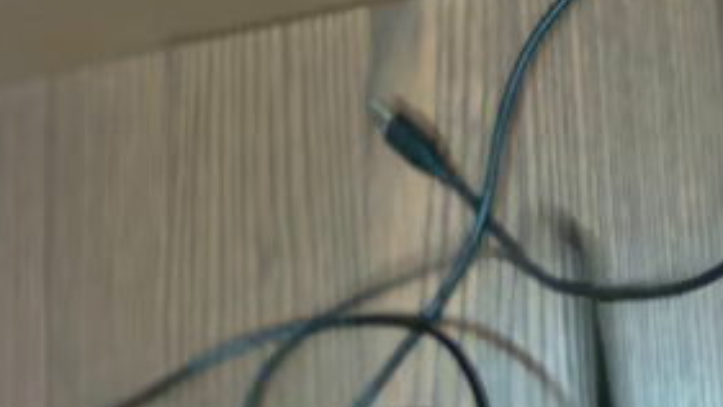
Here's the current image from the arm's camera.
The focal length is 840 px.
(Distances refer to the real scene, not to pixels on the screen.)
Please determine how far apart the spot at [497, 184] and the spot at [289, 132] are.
Around 0.112 m.
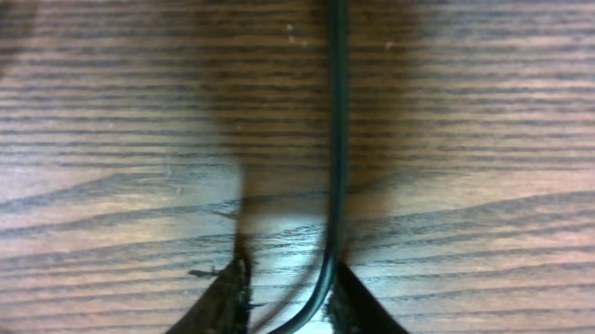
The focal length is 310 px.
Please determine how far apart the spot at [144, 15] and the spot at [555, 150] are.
Around 0.098 m.
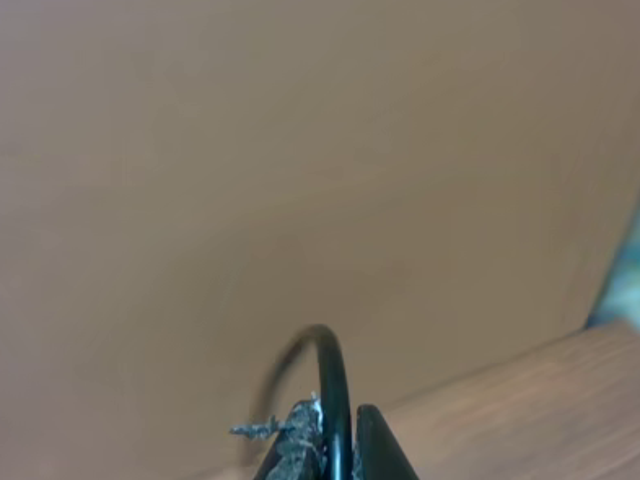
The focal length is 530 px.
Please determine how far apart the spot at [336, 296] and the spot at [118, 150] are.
Around 0.244 m.
